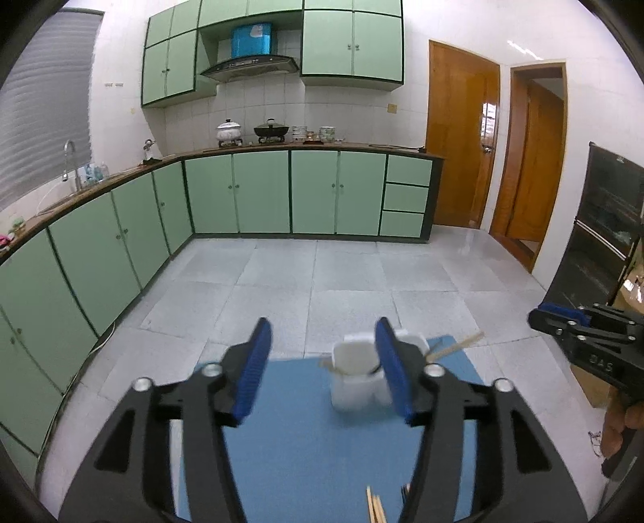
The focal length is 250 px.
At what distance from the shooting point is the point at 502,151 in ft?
6.51

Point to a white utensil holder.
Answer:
[354,374]

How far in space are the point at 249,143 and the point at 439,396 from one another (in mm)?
2553

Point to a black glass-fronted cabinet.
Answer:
[608,225]

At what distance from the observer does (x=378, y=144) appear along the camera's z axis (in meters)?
2.15

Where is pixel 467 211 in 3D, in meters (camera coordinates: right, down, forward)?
(1.666, -0.610, 2.463)

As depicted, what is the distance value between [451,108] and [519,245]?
67.08 inches

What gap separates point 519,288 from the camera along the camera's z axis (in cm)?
153.2

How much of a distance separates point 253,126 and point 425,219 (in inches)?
72.19

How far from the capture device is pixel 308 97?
193.9 centimetres

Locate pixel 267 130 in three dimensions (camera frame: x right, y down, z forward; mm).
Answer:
(-467, -1111, 1813)

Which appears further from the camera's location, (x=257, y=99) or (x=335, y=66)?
(x=257, y=99)

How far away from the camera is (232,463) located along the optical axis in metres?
0.27

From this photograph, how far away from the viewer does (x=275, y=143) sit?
1855 millimetres

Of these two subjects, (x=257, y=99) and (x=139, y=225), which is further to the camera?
(x=257, y=99)

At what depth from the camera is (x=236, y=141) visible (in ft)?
6.23

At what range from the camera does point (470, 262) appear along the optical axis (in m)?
1.86

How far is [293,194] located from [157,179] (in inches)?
42.95

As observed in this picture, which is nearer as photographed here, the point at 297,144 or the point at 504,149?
the point at 297,144

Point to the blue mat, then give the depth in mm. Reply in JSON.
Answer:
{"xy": [298, 443], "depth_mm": 320}
